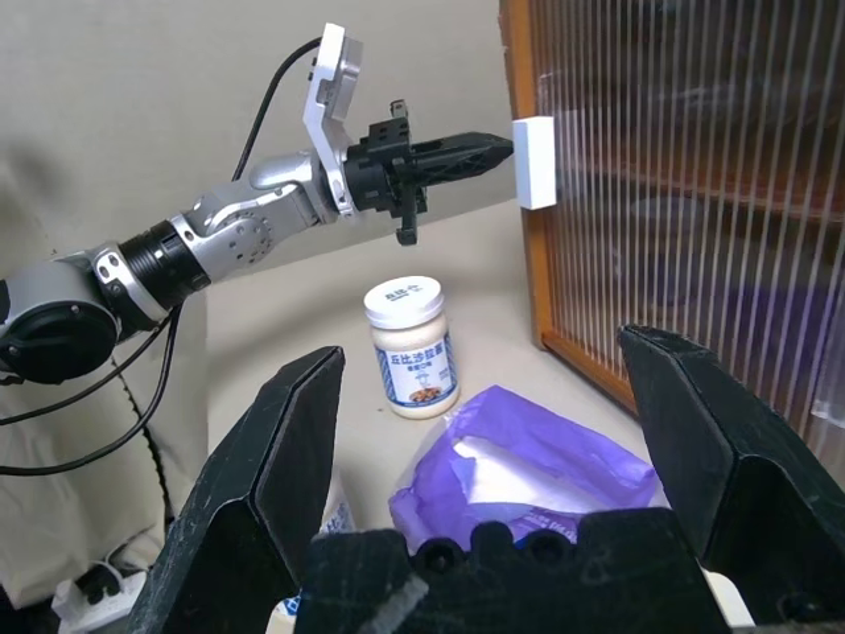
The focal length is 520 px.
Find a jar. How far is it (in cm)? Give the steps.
Location: (403, 307)
Edges: (399, 279), (427, 418)
Apparent size = √((427 − 399)² + (418 − 279)²) = 142 px
Actual size ≈ 10.2 cm
Depth = focal length × actual size ÷ apparent size = 520 × 10.2 ÷ 142 = 37.4 cm
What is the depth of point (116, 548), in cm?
107.5
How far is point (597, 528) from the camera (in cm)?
6.0
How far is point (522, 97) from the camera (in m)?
0.34
